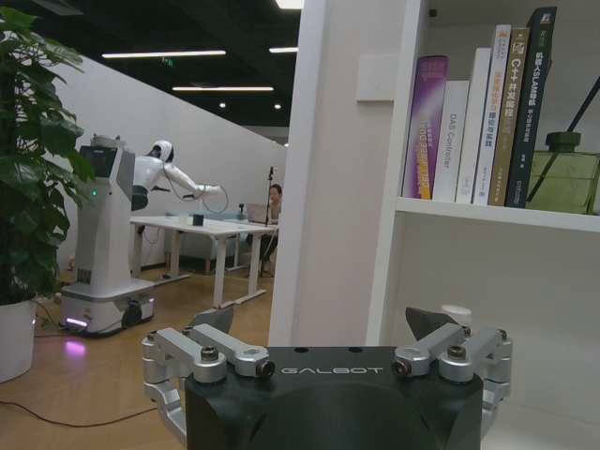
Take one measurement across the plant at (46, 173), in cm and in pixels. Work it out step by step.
True size ≈ 130.2 cm
Opposite edges: (46, 39), (46, 294)
Size in pixels = 294 − 39 = 255 px
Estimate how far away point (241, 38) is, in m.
5.784
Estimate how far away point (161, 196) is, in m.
4.397
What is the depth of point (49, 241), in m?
1.850
